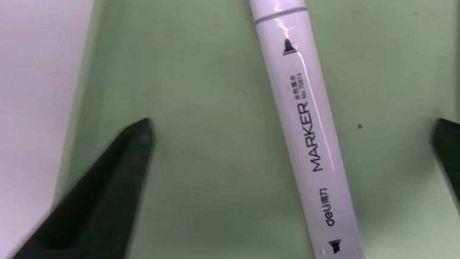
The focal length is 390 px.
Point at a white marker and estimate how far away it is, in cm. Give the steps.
Position in the image: (284, 29)
Endpoints: (286, 141), (334, 129)
Span in pixels = √((334 − 286)² + (141 − 129)²) = 49 px
Physical span ≈ 1.5 cm
Depth = focal length × physical span ÷ span in pixels = 390 × 1.5 ÷ 49 = 11.9 cm
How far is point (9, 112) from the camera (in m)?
0.13
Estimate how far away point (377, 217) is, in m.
0.13
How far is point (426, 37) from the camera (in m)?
0.12
